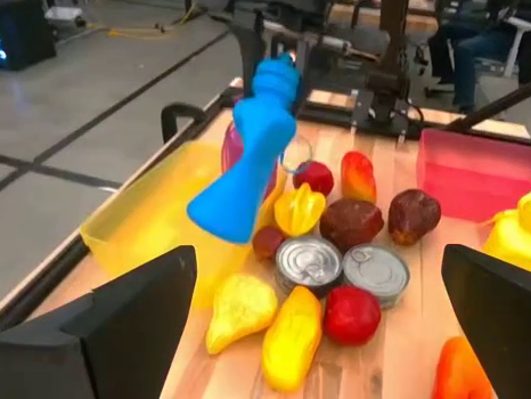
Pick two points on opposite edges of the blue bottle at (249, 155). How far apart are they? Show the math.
Physical size ~ 18.1 cm
Edges: (213, 235), (293, 62)
Size in the image = sqrt((293 - 213)**2 + (235 - 62)**2) = 191 px
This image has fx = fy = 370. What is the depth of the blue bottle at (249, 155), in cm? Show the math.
Depth = focal length * physical size / size in the image = 370 * 18.1 / 191 = 35.1 cm
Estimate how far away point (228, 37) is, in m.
4.072
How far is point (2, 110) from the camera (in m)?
2.473
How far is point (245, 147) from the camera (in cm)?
32.9
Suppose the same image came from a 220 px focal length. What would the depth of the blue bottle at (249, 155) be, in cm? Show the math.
Depth = focal length * physical size / size in the image = 220 * 18.1 / 191 = 20.8 cm
